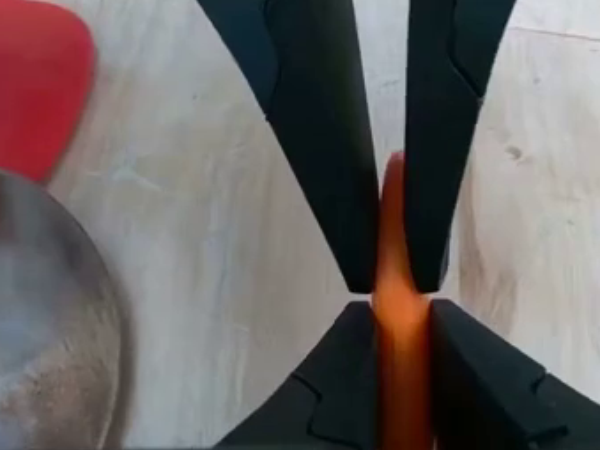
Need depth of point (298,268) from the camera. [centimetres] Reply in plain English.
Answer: Roughly 11.8cm from the viewpoint.
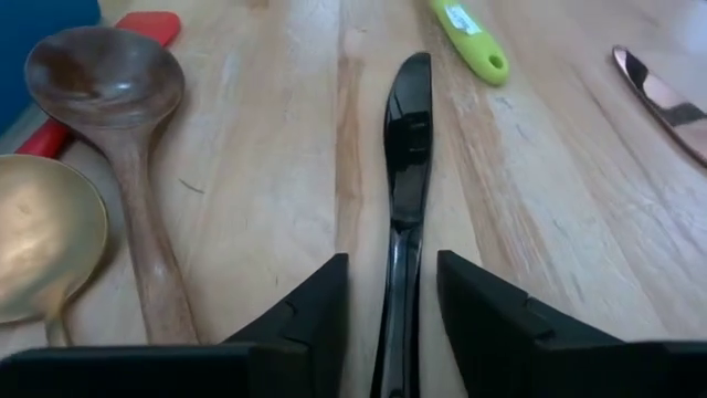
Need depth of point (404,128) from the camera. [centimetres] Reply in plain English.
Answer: Roughly 13.7cm from the viewpoint.
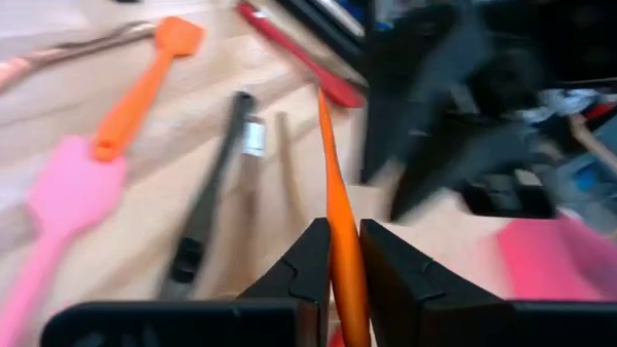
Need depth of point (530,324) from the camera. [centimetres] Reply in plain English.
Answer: Roughly 3.4cm from the viewpoint.
